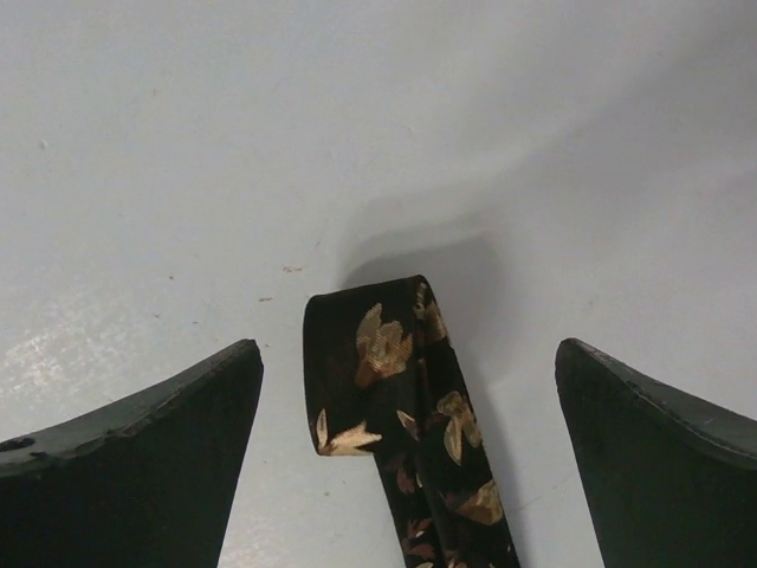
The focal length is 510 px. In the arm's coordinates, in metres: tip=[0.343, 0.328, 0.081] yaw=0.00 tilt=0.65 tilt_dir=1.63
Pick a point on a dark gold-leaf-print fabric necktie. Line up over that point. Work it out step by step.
Dark gold-leaf-print fabric necktie: pixel (387, 397)
Where the gripper would land: (411, 311)
Error right in the picture ≈ -0.008 m
Error up in the picture ≈ -0.031 m
Picture right, in the arm's axes = (cos(yaw), sin(yaw)) = (cos(0.00), sin(0.00)) = (1.000, 0.000)
Picture up, in the arm's axes = (-sin(yaw), cos(yaw)) = (0.000, 1.000)
Move = error right * picture right + error up * picture up = -0.008 * (1.000, 0.000) + (-0.031) * (0.000, 1.000) = (-0.008, -0.031) m
New position = tip + move = (0.343, 0.328) + (-0.008, -0.031) = (0.335, 0.297) m
Distance to move = sqrt((-0.008)^2 + (-0.031)^2) = 0.032 m
Lined up before the move (within 0.02 m)? 0.032 >= 0.02, so no
